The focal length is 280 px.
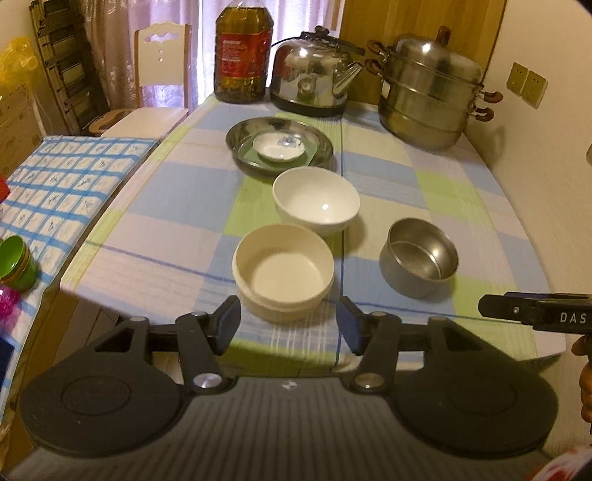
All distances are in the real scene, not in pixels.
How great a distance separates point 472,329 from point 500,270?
0.16m

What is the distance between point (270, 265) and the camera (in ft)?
1.18

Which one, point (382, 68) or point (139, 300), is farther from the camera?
point (382, 68)

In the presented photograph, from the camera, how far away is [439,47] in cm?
47.9

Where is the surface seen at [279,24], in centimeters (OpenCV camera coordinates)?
(-5.9, -125.9, 130.5)

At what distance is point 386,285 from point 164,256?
30.7 centimetres

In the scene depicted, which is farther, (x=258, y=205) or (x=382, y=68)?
(x=382, y=68)

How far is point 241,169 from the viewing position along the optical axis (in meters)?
0.50

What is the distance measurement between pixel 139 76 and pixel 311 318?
1.71 meters

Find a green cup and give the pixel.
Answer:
(17,263)

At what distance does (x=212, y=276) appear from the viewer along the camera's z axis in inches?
13.44

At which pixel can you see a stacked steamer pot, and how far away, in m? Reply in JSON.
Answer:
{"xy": [431, 89], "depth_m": 0.529}

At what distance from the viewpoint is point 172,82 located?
132.5 cm

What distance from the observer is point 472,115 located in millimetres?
552

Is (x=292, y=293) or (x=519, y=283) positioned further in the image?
(x=519, y=283)

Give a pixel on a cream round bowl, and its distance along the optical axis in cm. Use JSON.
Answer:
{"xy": [283, 268], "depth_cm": 35.8}

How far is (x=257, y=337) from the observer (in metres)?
0.30

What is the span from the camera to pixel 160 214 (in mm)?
399

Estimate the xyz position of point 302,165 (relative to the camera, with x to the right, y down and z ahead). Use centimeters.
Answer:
(2.3, -13.2, 51.7)

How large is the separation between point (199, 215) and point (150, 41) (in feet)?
4.77

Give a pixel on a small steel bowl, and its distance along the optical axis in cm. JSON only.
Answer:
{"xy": [418, 255], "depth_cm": 39.6}

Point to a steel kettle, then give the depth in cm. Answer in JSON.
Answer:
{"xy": [315, 74], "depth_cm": 61.9}

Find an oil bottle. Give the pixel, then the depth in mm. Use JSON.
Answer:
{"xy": [242, 52], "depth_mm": 584}
